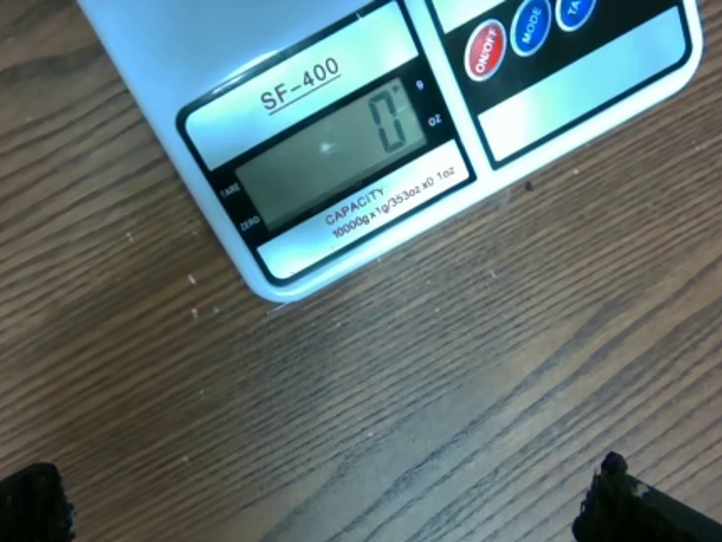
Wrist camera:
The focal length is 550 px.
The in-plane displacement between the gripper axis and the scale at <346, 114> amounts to 3 mm right and 53 mm up.
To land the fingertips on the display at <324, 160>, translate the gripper 3 mm left, 41 mm up and 82 mm forward.
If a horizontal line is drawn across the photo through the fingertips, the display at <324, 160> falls above it.
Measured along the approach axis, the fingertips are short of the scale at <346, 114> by 85 mm.
